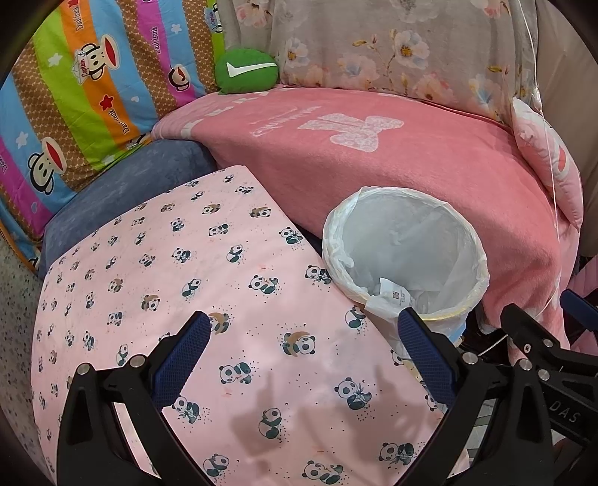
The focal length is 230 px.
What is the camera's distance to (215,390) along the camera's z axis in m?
0.19

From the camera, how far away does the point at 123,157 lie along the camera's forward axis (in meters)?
0.73

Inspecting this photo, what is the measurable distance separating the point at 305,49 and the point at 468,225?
1.06 metres

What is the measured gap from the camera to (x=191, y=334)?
0.08 meters

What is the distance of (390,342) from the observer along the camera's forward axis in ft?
0.82

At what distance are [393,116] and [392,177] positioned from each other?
13.68 inches

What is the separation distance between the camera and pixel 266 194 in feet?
1.35

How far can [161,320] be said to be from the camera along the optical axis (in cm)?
24.5

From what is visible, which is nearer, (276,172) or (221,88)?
(276,172)

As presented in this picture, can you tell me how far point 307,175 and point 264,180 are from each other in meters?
0.15

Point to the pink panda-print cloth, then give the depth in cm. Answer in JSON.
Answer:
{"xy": [187, 284], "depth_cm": 28.2}

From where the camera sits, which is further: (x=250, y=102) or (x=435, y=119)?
(x=250, y=102)

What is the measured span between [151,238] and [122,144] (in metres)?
0.76

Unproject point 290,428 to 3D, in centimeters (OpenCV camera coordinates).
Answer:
(-1.3, 17.0, 16.4)

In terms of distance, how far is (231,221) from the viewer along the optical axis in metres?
0.36

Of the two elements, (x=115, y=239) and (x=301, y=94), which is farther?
(x=301, y=94)

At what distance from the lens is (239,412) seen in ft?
0.57

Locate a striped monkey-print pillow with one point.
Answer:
(75, 93)

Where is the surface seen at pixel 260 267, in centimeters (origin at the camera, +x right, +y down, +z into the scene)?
(-5.7, 2.9, 29.5)
